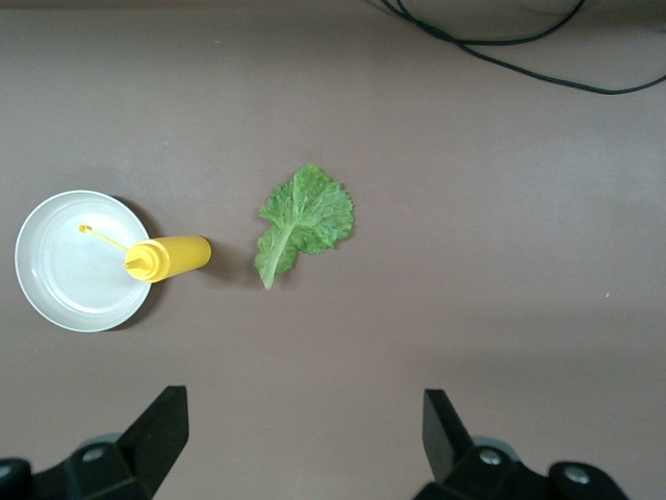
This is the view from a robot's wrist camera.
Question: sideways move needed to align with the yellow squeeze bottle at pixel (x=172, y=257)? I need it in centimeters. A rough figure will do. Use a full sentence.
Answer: Compared with the fingertips, the yellow squeeze bottle at pixel (x=172, y=257) sits off to the side by 17 centimeters left.

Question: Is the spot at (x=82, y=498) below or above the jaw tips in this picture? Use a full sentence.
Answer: In the picture, the spot at (x=82, y=498) is below the jaw tips.

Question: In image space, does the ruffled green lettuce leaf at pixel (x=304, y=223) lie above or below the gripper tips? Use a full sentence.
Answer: The ruffled green lettuce leaf at pixel (x=304, y=223) appears above the gripper tips in the photo.

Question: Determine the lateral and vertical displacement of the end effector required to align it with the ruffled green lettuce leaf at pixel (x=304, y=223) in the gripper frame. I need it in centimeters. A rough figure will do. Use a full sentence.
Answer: To line the gripper up with the ruffled green lettuce leaf at pixel (x=304, y=223) in its own frame, it should move 3 centimeters left and 5 centimeters up.

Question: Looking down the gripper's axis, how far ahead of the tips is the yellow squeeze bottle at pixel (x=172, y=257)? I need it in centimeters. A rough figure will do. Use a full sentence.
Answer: The gripper's remaining advance to be level with the yellow squeeze bottle at pixel (x=172, y=257) is 29 centimeters.

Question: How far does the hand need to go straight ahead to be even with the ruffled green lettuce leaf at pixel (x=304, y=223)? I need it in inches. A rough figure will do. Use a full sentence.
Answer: The fingertips would draw level with the ruffled green lettuce leaf at pixel (x=304, y=223) after a forward move of 15 inches.

